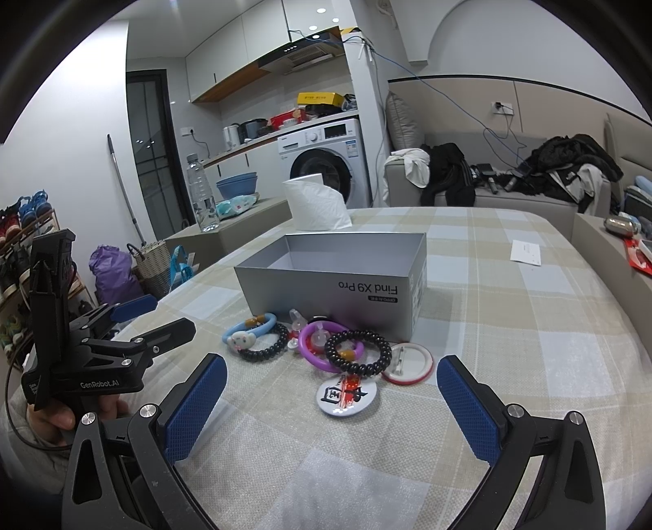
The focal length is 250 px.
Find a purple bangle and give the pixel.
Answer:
[313, 347]

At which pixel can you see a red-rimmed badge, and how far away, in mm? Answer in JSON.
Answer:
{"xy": [409, 365], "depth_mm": 178}

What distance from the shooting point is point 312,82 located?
1.718 metres

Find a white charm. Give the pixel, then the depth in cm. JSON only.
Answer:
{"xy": [241, 341], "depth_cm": 21.1}

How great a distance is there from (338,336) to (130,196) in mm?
1675

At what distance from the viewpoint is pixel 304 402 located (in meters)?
0.167

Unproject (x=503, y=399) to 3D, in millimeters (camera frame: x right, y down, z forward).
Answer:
(117, 79, 129)

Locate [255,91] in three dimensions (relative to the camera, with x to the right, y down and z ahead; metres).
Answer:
(-0.806, -1.979, 1.942)

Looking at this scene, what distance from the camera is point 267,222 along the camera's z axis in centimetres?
70.1

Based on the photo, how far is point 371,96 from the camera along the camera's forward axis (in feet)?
3.920

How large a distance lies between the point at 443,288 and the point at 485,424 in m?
0.220

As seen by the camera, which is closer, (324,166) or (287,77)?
(324,166)

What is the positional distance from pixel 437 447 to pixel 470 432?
0.068 m

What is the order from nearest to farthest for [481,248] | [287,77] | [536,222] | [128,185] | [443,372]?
[443,372] < [481,248] < [536,222] < [128,185] < [287,77]

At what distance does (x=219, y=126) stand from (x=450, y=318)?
3.071m

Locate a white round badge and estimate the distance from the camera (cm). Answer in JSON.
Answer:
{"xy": [346, 394], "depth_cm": 16.0}

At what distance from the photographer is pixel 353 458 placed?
12.3 centimetres

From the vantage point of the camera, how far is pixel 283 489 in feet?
0.354

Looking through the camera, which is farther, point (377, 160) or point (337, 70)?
point (337, 70)

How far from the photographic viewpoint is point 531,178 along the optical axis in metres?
0.961

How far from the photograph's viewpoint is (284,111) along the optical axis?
1.961m

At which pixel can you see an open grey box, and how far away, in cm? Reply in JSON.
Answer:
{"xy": [338, 285], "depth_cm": 20.3}
